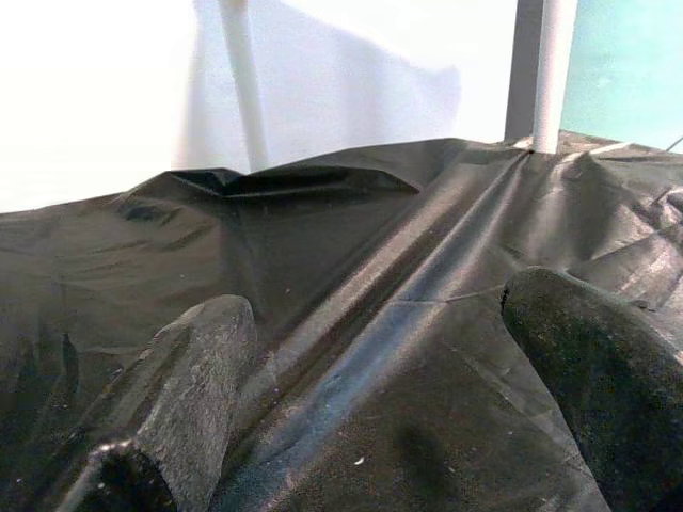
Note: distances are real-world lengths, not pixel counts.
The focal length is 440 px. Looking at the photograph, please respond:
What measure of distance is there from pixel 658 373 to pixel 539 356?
29mm

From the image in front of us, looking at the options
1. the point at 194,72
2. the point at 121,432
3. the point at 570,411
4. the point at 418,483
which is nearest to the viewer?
the point at 121,432

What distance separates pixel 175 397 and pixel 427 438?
141 mm

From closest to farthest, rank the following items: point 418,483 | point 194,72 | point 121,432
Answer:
point 121,432 < point 418,483 < point 194,72

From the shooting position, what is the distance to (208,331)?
3.08 inches

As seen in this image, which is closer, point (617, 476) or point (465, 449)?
point (617, 476)

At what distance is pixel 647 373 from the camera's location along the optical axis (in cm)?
6.1

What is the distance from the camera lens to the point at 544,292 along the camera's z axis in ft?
0.289

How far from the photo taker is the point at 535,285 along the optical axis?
0.304 feet

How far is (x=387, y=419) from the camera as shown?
0.189m

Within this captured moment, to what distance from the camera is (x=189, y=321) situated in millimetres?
79

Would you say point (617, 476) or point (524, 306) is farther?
point (524, 306)

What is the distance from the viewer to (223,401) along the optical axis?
3.12 inches

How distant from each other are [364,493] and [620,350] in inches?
4.89

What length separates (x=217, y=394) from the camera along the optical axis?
2.98 inches

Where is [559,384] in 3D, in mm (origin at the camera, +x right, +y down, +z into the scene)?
(41, 25, 82)

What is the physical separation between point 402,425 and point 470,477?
0.113ft

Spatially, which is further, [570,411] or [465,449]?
[465,449]

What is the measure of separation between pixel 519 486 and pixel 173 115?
0.629 m

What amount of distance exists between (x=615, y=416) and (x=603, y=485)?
0.046 feet

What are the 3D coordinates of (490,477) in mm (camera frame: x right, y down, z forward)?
(54, 84, 161)

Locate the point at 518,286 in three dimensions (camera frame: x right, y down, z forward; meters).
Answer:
(0.039, 0.007, 0.099)

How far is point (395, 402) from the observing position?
0.645 ft
